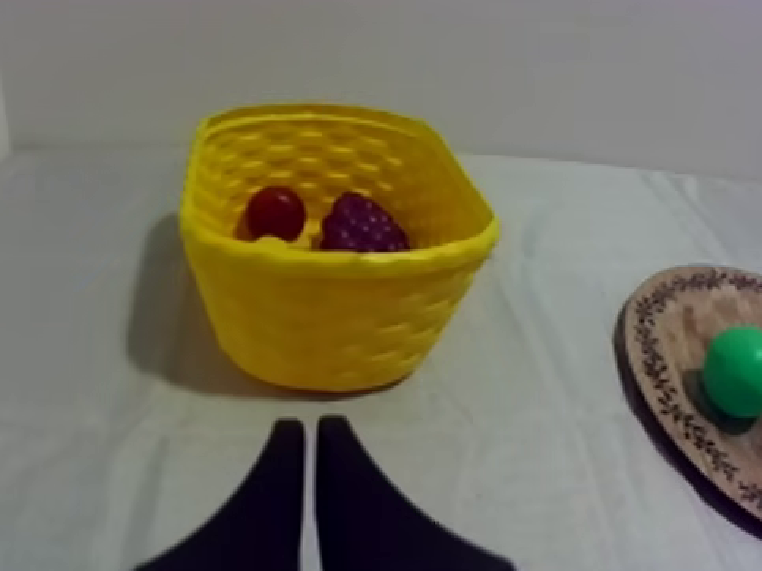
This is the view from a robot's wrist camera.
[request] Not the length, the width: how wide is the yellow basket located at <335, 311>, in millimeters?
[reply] Roughly 169 mm.
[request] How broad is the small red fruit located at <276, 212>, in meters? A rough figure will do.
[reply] I'd estimate 0.05 m.
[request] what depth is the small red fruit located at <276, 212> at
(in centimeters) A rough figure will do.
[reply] Roughly 48 cm from the viewpoint.
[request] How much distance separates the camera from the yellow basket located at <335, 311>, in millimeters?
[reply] Roughly 323 mm from the viewpoint.
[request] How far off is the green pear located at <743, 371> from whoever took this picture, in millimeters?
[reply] It's roughly 324 mm from the lens.
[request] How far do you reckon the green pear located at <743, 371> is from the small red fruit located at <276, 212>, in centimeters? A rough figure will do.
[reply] Looks like 37 cm.
